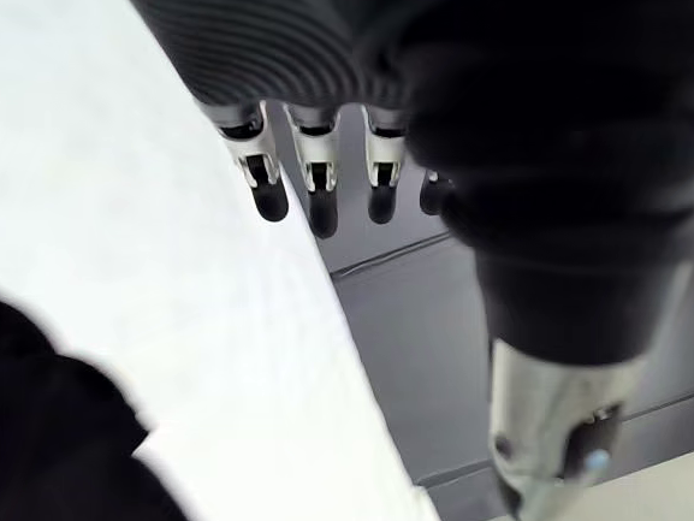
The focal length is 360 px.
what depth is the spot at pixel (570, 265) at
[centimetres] 5.9
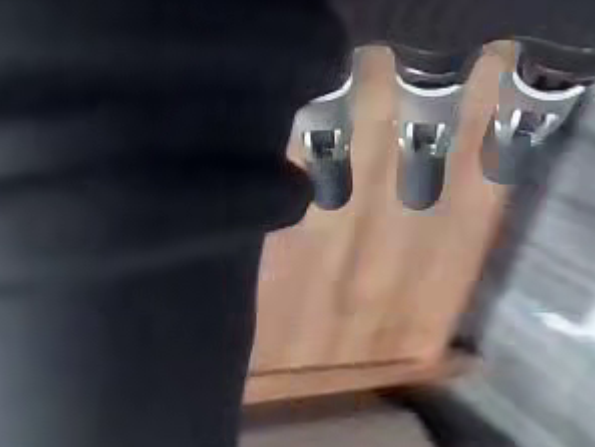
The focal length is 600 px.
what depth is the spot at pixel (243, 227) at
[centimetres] 6.1
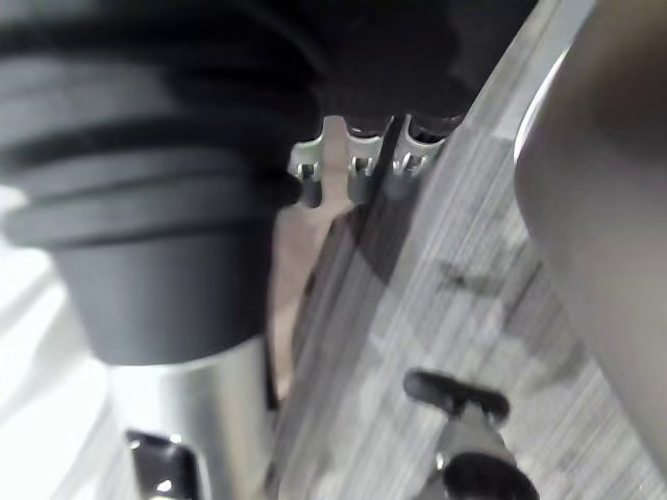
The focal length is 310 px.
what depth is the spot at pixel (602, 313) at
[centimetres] 13.6
